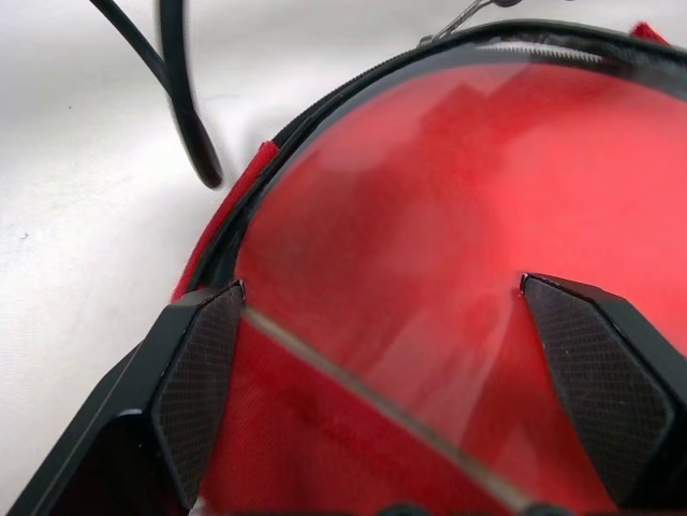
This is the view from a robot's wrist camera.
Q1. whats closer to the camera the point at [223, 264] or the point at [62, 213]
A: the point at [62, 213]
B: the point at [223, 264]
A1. B

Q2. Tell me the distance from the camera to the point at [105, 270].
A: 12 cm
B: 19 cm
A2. A

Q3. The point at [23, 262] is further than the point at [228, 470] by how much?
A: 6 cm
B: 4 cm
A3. B

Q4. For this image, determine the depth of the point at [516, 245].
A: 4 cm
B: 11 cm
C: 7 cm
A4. B

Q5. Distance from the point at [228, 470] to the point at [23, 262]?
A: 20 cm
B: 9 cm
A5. B

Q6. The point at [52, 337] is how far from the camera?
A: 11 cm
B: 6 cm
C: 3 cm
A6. A

